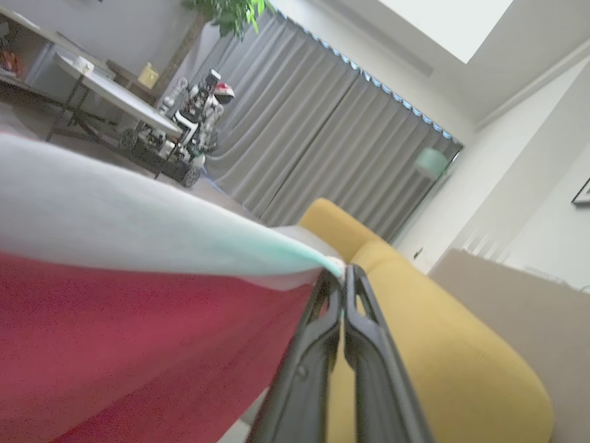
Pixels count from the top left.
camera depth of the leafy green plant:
3.19m
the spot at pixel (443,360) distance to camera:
0.52m
